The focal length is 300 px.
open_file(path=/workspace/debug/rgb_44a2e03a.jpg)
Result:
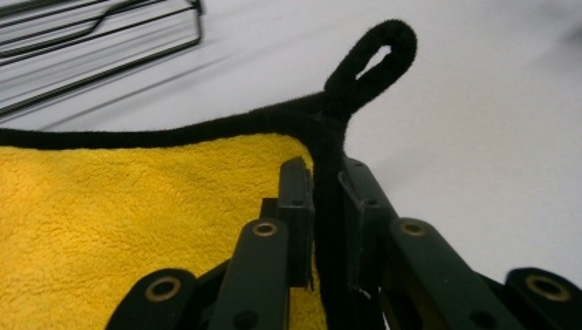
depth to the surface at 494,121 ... 238 mm
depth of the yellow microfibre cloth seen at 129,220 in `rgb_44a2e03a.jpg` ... 126 mm
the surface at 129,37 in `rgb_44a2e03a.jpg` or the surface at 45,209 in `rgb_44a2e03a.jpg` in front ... the surface at 45,209 in `rgb_44a2e03a.jpg`
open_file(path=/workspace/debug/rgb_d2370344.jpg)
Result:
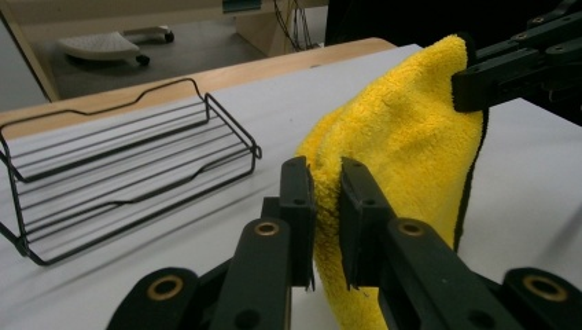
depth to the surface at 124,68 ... 1619 mm
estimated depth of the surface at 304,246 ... 78 mm
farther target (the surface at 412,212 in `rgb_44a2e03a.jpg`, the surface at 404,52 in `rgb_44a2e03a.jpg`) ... the surface at 412,212 in `rgb_44a2e03a.jpg`
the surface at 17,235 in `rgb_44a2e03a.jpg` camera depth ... 119 mm
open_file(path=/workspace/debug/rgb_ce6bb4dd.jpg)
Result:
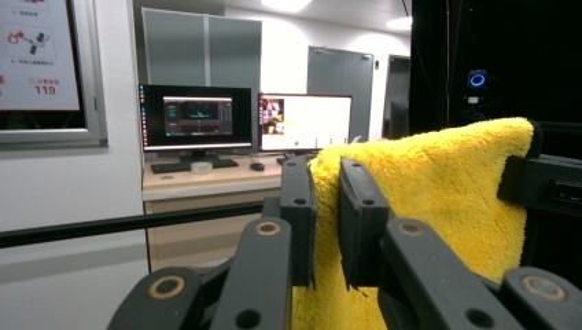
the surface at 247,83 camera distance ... 1967 mm
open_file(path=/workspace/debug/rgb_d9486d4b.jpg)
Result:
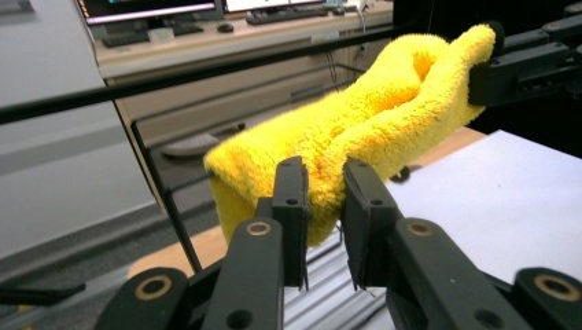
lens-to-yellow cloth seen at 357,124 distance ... 122 mm
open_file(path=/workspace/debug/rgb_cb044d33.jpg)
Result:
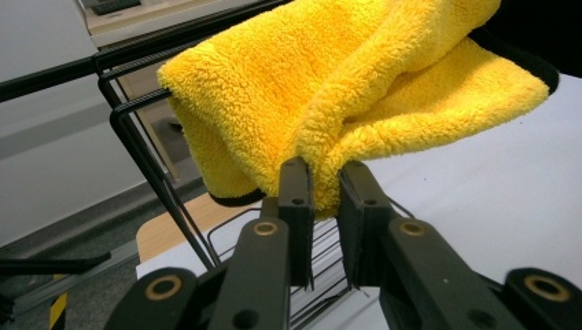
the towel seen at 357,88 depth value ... 99 mm
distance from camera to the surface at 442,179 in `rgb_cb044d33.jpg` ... 414 mm
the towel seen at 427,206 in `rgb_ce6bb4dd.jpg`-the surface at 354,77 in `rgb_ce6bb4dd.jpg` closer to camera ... the towel seen at 427,206 in `rgb_ce6bb4dd.jpg`
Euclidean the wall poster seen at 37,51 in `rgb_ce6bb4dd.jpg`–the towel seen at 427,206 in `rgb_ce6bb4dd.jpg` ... 1302 mm
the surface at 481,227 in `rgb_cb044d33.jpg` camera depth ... 347 mm
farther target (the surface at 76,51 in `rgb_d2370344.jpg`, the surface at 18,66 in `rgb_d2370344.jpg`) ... the surface at 76,51 in `rgb_d2370344.jpg`
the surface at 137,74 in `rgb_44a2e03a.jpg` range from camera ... 224 mm
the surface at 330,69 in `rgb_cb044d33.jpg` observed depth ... 128 mm
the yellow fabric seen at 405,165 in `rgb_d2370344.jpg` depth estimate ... 145 mm
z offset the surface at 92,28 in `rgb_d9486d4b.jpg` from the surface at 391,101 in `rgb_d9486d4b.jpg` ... 1220 mm
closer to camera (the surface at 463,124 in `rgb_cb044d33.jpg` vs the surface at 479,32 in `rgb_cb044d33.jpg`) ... the surface at 463,124 in `rgb_cb044d33.jpg`
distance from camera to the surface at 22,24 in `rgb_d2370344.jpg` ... 1040 mm
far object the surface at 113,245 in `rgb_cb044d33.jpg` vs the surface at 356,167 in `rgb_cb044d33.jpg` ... the surface at 113,245 in `rgb_cb044d33.jpg`
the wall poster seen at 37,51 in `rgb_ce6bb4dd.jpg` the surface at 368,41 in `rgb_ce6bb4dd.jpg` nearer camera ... the wall poster seen at 37,51 in `rgb_ce6bb4dd.jpg`
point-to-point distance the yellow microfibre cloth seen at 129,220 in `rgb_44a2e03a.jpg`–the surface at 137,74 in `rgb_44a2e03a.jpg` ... 142 mm
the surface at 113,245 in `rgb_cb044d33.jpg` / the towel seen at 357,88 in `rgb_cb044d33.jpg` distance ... 1430 mm
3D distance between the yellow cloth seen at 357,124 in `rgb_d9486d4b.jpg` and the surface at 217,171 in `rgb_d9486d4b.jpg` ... 63 mm
